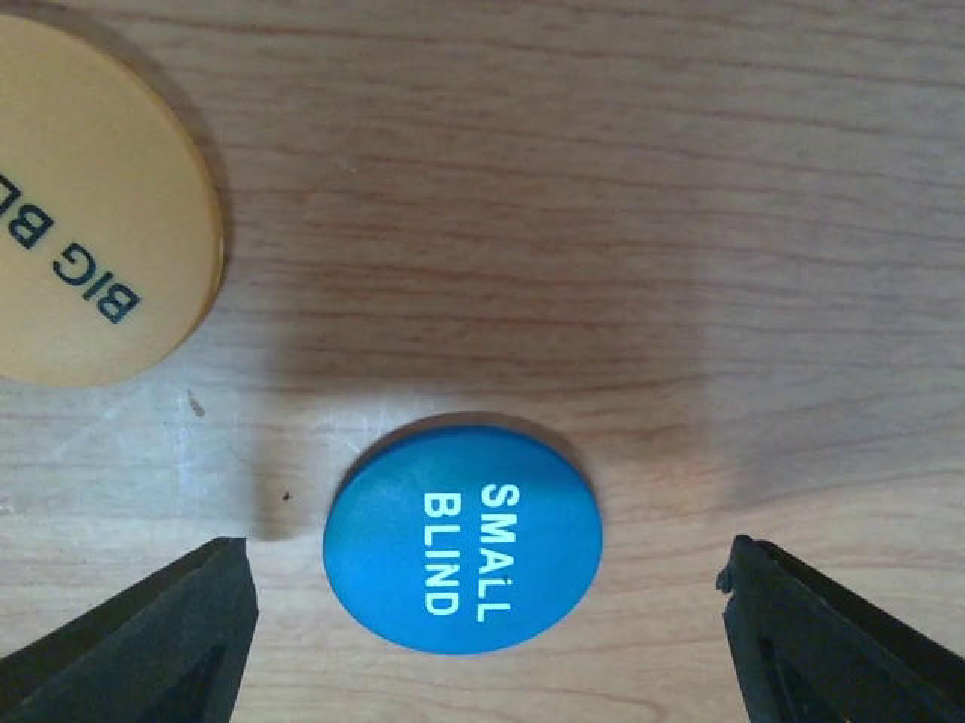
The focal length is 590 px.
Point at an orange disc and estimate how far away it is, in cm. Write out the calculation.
Pixel: (112, 241)
Opposite edges: (111, 59), (111, 381)
Apparent size = 381 - 59 = 322 px
Physical size ≈ 4.4 cm
Distance from the camera = focal length * physical size / apparent size = 590 * 4.4 / 322 = 8.1 cm
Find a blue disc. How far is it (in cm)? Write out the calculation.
Pixel: (463, 546)
Opposite edges: (324, 539), (600, 539)
Apparent size = 600 - 324 = 276 px
Physical size ≈ 4.8 cm
Distance from the camera = focal length * physical size / apparent size = 590 * 4.8 / 276 = 10.3 cm
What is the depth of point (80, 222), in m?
0.079
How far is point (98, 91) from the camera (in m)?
0.073
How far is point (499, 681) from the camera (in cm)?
12.3
